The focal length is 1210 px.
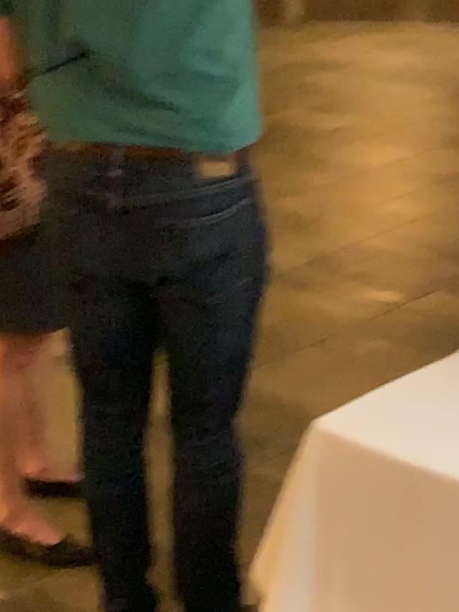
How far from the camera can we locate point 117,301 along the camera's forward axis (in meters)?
2.26

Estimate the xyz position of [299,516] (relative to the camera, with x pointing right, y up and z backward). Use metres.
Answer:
(0.11, -0.31, -1.79)

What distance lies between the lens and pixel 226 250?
1.96 m

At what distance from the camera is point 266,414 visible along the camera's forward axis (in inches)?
85.8

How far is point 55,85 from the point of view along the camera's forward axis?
6.85ft

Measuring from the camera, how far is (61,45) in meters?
2.06

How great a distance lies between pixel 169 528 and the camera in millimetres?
2228

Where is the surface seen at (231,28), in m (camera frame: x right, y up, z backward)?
(0.00, 0.41, -1.86)

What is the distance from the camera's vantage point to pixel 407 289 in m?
4.27

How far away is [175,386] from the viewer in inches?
85.2

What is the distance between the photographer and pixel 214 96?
6.17 feet
